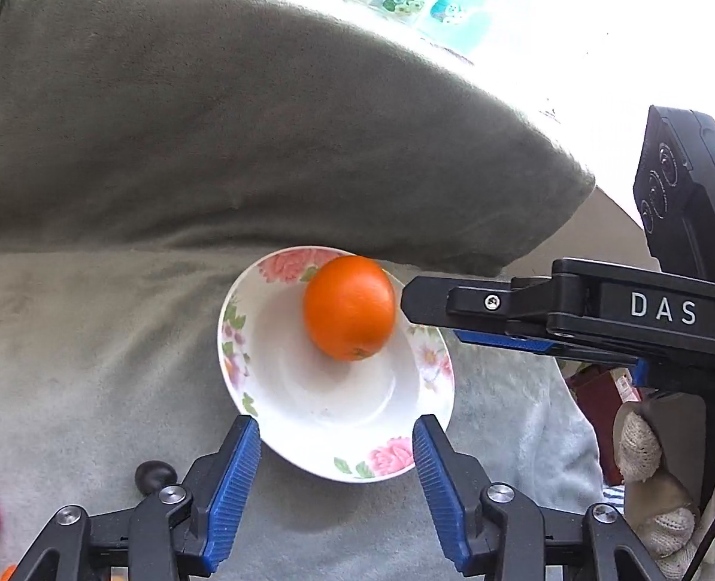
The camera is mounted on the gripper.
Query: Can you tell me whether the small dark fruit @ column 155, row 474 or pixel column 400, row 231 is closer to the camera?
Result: The small dark fruit @ column 155, row 474, by the look of it.
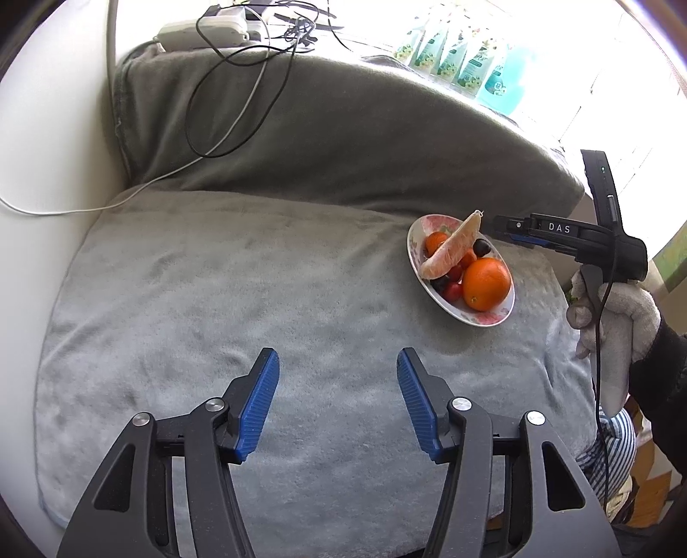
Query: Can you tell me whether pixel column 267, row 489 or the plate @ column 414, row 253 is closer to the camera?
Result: Pixel column 267, row 489, by the look of it.
